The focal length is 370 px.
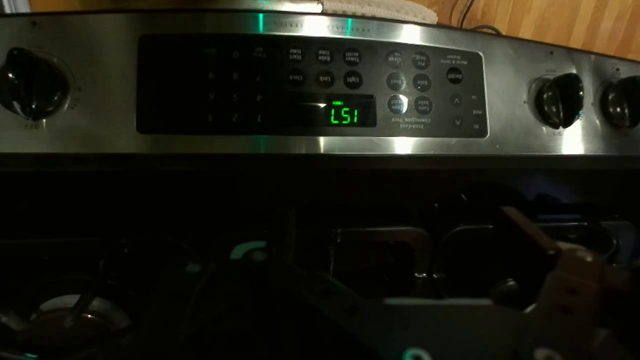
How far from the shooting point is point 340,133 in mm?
321

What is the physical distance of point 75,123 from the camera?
0.287 m

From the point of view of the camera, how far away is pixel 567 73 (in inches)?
13.58

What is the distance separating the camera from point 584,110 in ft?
1.201

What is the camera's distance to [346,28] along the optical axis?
332 mm

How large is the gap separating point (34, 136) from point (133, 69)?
8.9cm

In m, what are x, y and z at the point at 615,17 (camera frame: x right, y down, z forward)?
(0.993, -0.558, 1.248)

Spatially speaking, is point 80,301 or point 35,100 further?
point 80,301

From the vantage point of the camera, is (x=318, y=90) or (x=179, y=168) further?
(x=318, y=90)

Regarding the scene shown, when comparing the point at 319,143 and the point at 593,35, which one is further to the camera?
the point at 593,35

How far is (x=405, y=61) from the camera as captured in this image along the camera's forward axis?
1.111ft

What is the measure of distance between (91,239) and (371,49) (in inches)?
11.27

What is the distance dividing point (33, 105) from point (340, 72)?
0.242 m

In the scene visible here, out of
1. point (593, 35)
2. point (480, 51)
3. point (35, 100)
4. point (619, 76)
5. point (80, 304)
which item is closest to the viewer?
point (35, 100)

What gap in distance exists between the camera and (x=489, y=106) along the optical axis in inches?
13.73

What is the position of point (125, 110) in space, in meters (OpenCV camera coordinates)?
(-0.158, -0.057, 0.294)

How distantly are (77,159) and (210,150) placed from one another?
10.0 cm

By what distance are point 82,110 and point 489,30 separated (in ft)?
4.110

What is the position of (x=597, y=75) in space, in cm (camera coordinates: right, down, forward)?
(27.9, -10.8, 37.3)

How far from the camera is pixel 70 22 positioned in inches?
11.57

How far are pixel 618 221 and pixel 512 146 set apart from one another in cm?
13.9

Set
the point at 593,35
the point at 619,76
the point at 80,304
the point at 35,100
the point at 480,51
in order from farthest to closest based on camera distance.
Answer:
the point at 593,35 → the point at 619,76 → the point at 480,51 → the point at 80,304 → the point at 35,100

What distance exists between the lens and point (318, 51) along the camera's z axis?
1.069 ft
